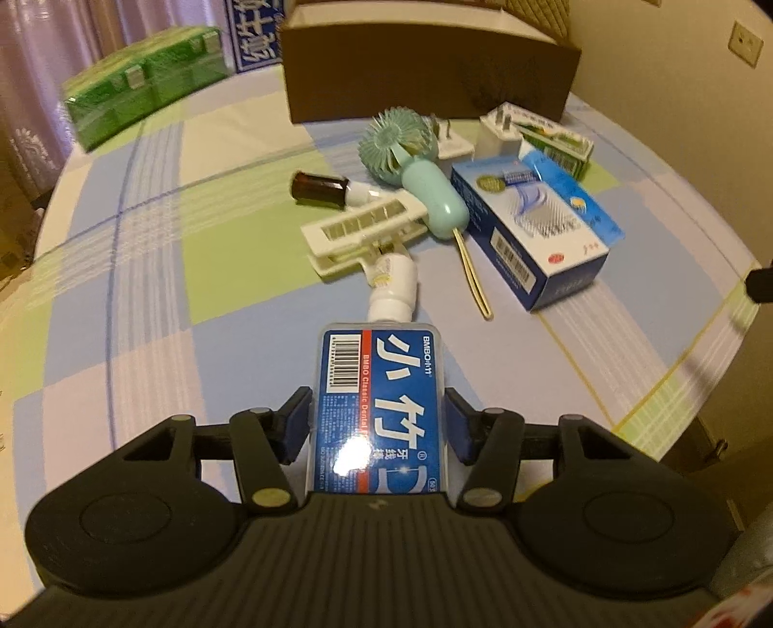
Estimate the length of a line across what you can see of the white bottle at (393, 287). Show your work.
Real size ≈ 2.7 cm
Endpoints: (371, 288), (417, 287)
Size in pixels = √((417 - 371)² + (288 - 287)²) = 46 px
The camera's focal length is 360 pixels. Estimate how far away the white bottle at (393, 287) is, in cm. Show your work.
Depth = focal length · real size / size in pixels = 360 · 2.7 / 46 = 21.1 cm
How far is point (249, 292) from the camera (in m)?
0.237
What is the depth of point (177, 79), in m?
0.402
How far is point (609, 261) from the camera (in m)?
0.256
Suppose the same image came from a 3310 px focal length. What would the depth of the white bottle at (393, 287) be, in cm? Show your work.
Depth = focal length · real size / size in pixels = 3310 · 2.7 / 46 = 194.3 cm
